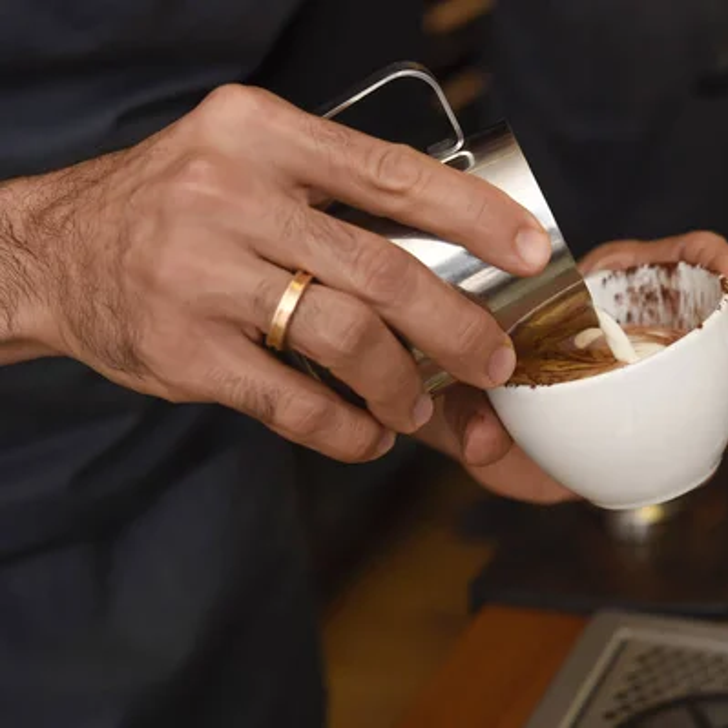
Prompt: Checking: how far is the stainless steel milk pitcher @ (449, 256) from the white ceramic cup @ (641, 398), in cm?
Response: 7.4cm.

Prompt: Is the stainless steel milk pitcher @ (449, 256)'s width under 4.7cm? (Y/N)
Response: N.

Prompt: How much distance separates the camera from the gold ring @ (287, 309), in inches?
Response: 23.9in.

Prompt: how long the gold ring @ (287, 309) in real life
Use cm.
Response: 2.3cm.

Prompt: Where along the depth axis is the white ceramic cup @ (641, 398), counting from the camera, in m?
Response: 0.658m.

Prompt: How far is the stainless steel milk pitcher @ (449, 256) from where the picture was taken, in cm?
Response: 63.4cm.

